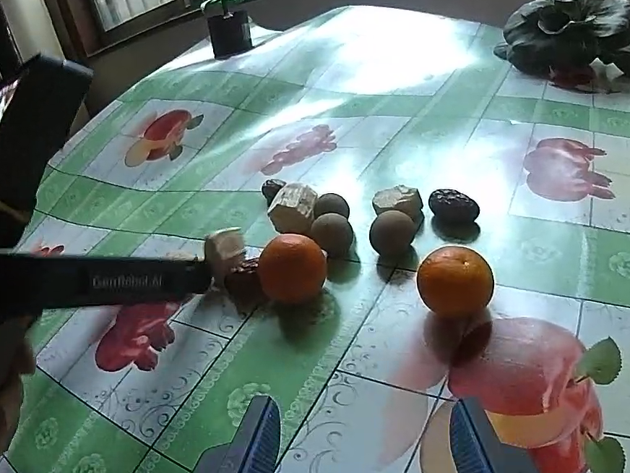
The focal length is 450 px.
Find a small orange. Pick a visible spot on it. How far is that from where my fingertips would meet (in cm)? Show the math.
Where the fingertips would meet: pixel (361, 420), depth ≈ 12.9 cm
Small orange: pixel (456, 282), depth ≈ 18.4 cm
Ahead = object depth − fingertip depth = 18.4 − 12.9 = 5.5 cm
Right of the fingertips ≈ 4.0 cm
Down from the fingertips ≈ -4.3 cm
Distance = √(ahead² + right² + down²) = √(5.5² + 4.0² + (-4.3)²) = 8.0 cm
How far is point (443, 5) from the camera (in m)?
1.084
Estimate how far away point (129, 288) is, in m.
0.171
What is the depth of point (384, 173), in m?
0.306
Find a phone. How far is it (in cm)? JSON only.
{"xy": [8, 137], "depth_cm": 11.2}
